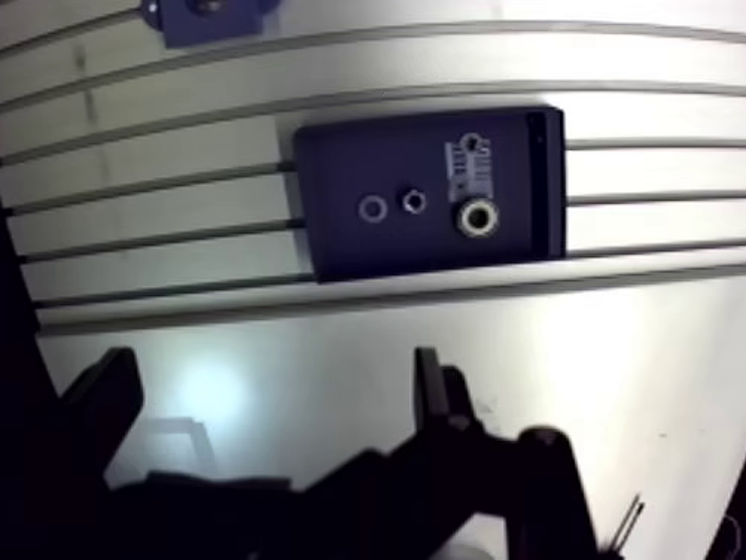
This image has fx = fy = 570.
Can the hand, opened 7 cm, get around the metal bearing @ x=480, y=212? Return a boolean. True
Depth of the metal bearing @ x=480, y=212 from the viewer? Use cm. 46.4 cm
